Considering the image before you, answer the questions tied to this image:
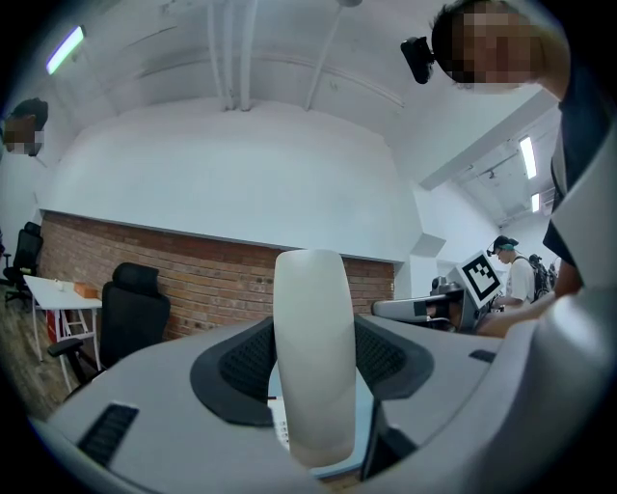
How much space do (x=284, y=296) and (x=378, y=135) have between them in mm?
2269

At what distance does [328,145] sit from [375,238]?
973 mm

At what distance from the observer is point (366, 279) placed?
3.725 feet

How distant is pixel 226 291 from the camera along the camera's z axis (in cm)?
85.4

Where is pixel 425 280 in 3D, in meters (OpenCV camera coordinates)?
(0.997, 0.295, 1.054)

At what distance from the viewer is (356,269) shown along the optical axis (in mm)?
1132

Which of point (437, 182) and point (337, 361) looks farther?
point (437, 182)

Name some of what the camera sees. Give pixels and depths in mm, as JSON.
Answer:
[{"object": "handset", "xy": [310, 357], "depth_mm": 75}]

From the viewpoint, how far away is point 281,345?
0.079 m

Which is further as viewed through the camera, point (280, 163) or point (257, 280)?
point (280, 163)

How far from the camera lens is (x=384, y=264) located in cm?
121.0

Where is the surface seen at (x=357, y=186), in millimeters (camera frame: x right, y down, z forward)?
(399, -511, 1164)

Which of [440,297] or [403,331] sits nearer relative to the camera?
[403,331]

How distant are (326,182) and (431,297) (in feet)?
3.595

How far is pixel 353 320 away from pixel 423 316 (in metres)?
0.143

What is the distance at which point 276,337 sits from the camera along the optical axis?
82mm

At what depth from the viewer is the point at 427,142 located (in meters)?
0.989

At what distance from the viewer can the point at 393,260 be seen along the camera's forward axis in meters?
1.098
